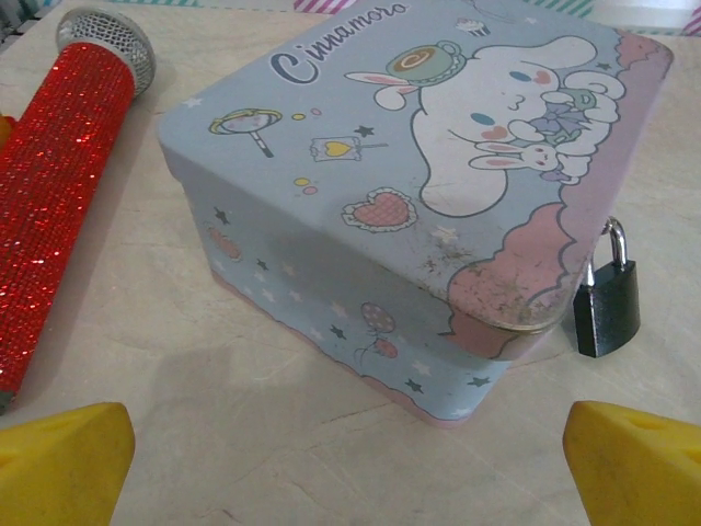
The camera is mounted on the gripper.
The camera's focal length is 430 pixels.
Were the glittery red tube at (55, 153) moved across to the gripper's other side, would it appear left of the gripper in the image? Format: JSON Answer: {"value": "no"}
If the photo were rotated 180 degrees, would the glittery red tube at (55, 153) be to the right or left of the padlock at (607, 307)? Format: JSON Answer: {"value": "right"}
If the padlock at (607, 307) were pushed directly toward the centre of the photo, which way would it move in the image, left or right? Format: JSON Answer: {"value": "left"}
